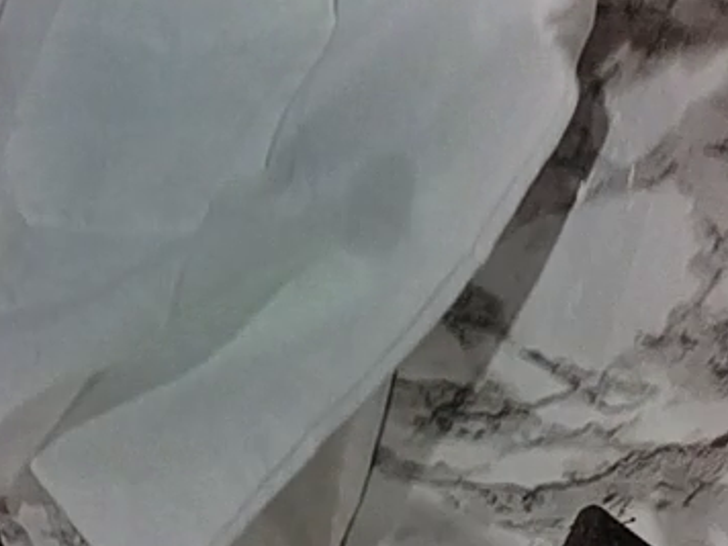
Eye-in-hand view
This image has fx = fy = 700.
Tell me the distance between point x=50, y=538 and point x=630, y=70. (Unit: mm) 261 millimeters
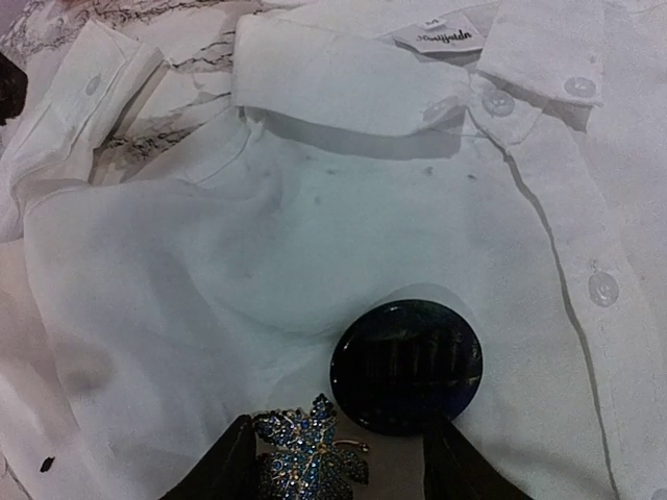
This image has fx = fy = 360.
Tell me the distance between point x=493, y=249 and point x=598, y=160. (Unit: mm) 54 millimeters
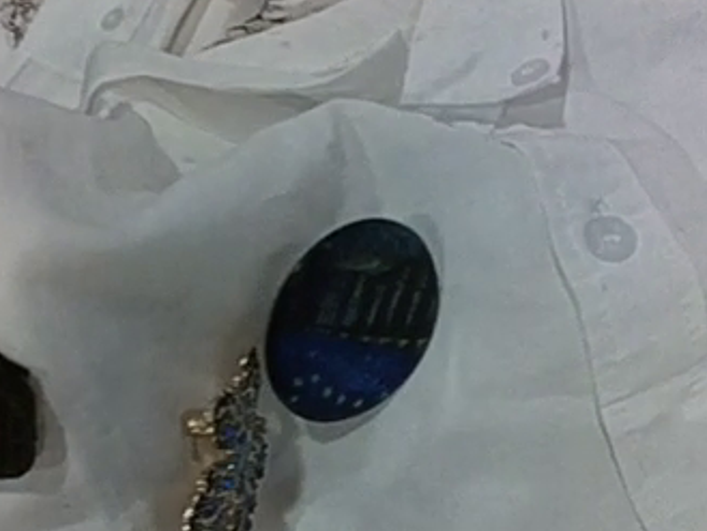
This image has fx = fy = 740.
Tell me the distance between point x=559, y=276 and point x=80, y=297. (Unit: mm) 128 millimeters
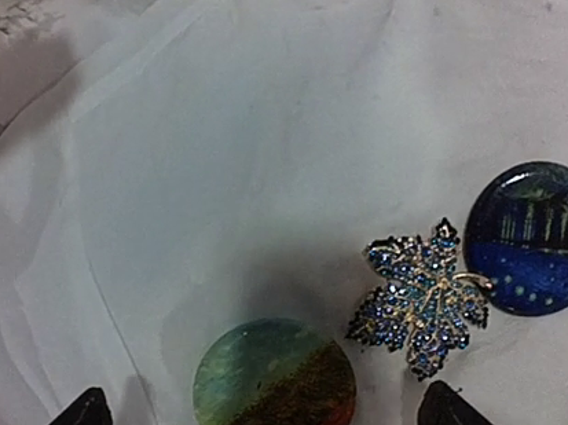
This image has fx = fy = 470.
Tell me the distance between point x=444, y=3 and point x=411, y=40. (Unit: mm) 18 millimeters
